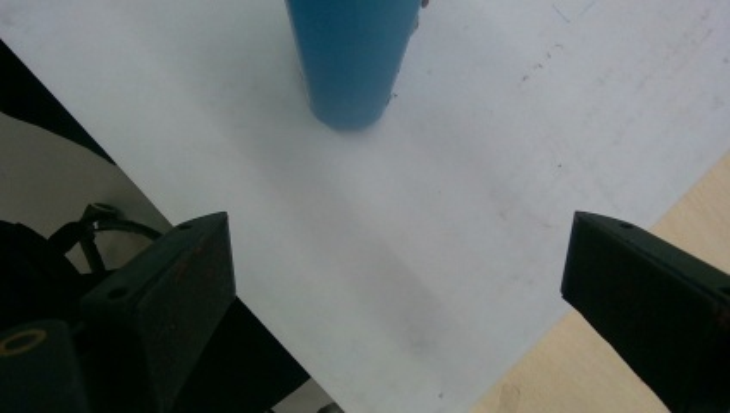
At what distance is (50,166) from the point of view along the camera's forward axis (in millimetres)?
830

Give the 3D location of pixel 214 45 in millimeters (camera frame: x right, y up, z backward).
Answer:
(-85, 91, -211)

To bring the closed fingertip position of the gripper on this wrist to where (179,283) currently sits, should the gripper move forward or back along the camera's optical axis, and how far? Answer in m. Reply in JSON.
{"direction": "back", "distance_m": 0.042}

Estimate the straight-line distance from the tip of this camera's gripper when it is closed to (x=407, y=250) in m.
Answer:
0.104

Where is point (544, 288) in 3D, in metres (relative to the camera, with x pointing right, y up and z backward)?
(0.105, -0.048, -0.217)

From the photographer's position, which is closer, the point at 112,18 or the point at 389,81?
the point at 389,81

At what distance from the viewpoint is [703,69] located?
0.755 ft

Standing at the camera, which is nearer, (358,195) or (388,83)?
(388,83)

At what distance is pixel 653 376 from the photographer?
71 millimetres

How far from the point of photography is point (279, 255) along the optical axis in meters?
0.209

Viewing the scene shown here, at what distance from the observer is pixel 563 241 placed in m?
0.219

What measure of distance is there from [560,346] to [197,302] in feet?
0.754

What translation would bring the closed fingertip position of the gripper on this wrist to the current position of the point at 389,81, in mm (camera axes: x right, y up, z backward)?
(2, 58, -42)

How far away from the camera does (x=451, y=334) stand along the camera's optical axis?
21.3 centimetres

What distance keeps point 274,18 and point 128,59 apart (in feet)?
0.278

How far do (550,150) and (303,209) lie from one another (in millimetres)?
149

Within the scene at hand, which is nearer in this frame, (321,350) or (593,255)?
(593,255)

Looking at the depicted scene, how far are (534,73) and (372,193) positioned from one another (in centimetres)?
12.2

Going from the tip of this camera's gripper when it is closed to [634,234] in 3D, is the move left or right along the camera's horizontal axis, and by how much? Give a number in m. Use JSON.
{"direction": "right", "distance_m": 0.049}

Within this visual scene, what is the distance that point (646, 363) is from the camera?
0.237 ft

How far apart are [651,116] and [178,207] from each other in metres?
0.285

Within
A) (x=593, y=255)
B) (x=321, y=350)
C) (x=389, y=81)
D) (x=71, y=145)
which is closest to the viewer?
(x=593, y=255)

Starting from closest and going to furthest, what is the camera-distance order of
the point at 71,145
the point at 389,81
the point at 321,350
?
1. the point at 389,81
2. the point at 321,350
3. the point at 71,145

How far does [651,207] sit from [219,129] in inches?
10.17

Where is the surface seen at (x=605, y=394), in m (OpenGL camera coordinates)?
(0.150, -0.118, -0.231)

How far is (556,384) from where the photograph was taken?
0.231 meters

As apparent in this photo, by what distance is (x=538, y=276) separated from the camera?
0.218m
